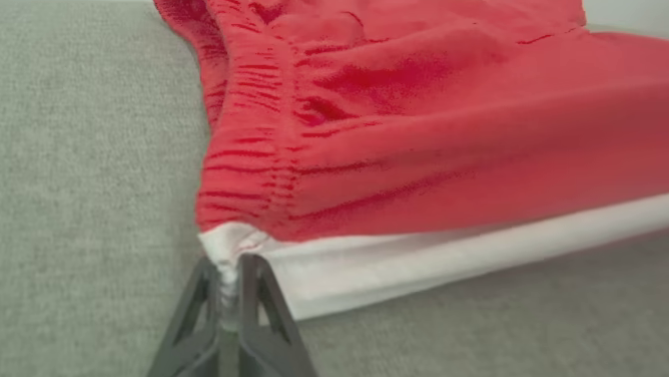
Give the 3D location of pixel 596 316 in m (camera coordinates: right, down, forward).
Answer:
(0.070, 0.035, 0.143)

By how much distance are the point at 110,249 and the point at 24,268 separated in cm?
2.0

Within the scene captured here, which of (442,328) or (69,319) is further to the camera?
(442,328)

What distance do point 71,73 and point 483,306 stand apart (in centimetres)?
15.3

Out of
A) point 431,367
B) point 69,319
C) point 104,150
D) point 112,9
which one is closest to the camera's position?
point 69,319

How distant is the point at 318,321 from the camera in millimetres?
114

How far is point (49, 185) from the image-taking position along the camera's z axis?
0.119 m

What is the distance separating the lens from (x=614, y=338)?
0.138 metres

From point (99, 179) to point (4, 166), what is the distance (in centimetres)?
2.7

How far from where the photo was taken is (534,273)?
149mm

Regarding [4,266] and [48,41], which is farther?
[48,41]

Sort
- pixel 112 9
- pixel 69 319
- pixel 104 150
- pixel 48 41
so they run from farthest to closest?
pixel 112 9 > pixel 48 41 > pixel 104 150 > pixel 69 319

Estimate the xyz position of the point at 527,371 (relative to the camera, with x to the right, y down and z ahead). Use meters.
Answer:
(0.045, 0.044, 0.121)

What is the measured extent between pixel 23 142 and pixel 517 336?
14.4cm

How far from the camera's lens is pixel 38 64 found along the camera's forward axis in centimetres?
16.5

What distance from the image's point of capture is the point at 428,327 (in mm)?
122

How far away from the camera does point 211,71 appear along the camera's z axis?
0.181 m

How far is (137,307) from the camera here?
10.0cm

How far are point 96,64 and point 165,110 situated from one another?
0.132 ft

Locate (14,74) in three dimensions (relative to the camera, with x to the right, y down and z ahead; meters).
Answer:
(-0.110, -0.041, 0.156)

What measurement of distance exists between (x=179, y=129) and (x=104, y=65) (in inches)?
1.97

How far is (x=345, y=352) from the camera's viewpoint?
0.109 meters

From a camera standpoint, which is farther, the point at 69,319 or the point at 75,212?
the point at 75,212
